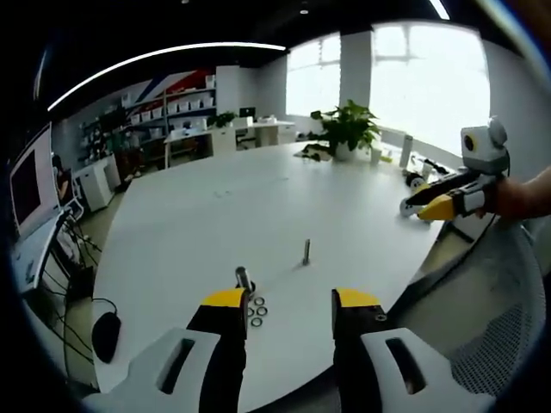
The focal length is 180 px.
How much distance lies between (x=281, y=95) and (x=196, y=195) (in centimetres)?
434.1

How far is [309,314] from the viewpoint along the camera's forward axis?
10.28 inches

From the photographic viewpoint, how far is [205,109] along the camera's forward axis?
4.174 metres

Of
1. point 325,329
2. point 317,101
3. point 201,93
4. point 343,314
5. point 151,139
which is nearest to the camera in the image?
point 343,314

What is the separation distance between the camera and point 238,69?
4112 mm

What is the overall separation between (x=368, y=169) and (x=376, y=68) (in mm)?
2307

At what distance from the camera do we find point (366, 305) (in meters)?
0.080

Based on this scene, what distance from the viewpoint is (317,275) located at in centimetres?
33.2

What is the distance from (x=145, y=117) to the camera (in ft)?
10.711

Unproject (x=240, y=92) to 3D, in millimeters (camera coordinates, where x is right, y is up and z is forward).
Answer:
(-1399, 3512, 4488)

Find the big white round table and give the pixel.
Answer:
(258,206)

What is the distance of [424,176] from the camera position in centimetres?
84.2

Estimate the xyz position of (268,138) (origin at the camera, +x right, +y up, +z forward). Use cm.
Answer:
(-39.3, 144.8, 349.2)

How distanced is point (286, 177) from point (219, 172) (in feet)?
1.076

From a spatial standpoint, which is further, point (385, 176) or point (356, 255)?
point (385, 176)

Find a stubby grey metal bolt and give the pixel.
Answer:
(244, 278)

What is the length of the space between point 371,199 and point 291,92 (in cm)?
403.8

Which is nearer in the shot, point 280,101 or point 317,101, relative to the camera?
point 317,101

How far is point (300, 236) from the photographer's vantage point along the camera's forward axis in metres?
0.434

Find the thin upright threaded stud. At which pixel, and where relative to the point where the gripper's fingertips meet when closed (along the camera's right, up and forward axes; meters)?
(306, 251), offset (0.038, -0.028, 0.218)
